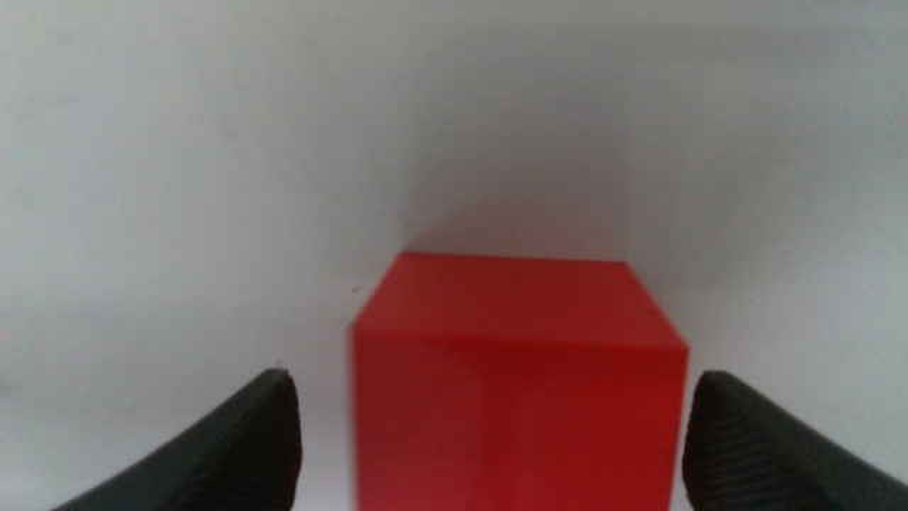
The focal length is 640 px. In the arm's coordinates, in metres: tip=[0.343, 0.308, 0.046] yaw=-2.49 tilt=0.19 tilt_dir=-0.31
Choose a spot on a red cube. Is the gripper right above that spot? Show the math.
Red cube: at (518, 376)
Going straight down, the gripper lands at: (490, 425)
Gap right in the picture ≈ 0.005 m
Gap up in the picture ≈ 0.015 m
Picture right, in the arm's axes = (cos(yaw), sin(yaw)) = (cos(-2.49), sin(-2.49)) = (-0.795, -0.606)
Picture up, in the arm's axes = (-sin(yaw), cos(yaw)) = (0.606, -0.795)
Move = gap right × picture right + gap up × picture up = 0.005 × (-0.795, -0.606) + 0.015 × (0.606, -0.795) = (0.005, -0.015) m
New position = tip + move = (0.343, 0.308) + (0.005, -0.015) = (0.348, 0.293) m
Distance to move = √(0.005² + (-0.015)²) = 0.016 m
Lined up (within 0.02 m)? 0.016 < 0.02, so yes
